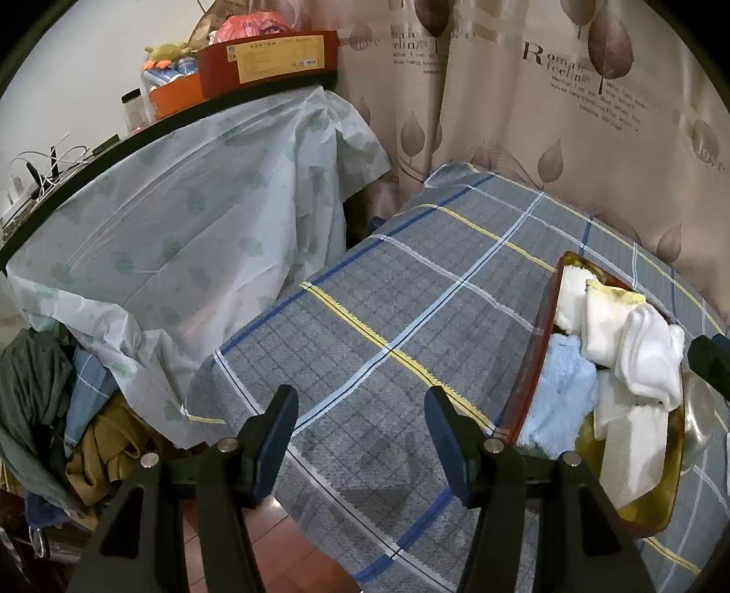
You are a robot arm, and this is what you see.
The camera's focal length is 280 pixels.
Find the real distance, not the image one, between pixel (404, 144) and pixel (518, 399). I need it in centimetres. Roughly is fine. Around 50 cm
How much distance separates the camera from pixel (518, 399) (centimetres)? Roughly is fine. Around 16 cm
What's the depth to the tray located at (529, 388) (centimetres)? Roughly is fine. Around 15 cm
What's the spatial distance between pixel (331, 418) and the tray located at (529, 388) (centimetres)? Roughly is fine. Around 13 cm
